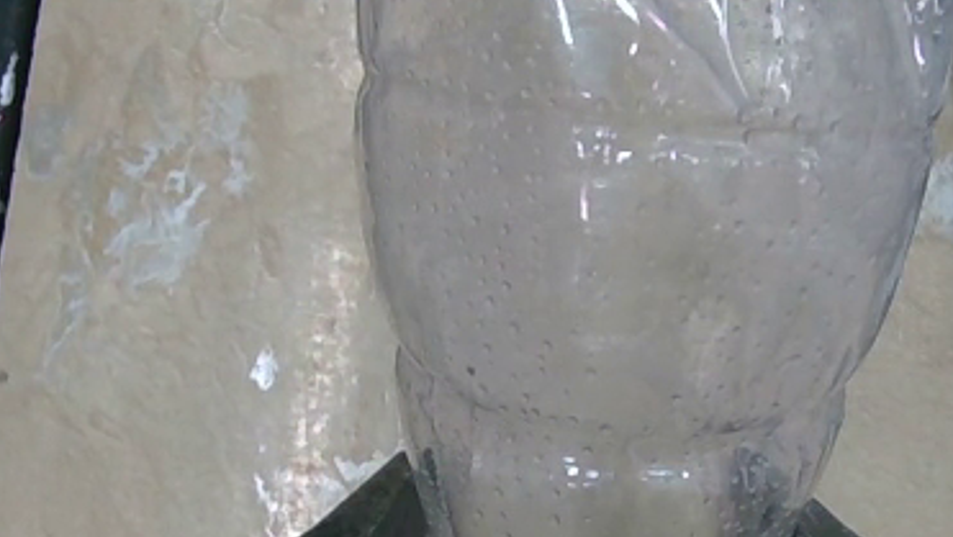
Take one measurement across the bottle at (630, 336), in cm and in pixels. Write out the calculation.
True size ≈ 4.3 cm
Opposite edges: (396, 336), (874, 336)
Size in the image = 874 − 396 = 478 px
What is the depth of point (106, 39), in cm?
25.7
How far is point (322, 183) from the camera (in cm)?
25.9
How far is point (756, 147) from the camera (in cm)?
7.8
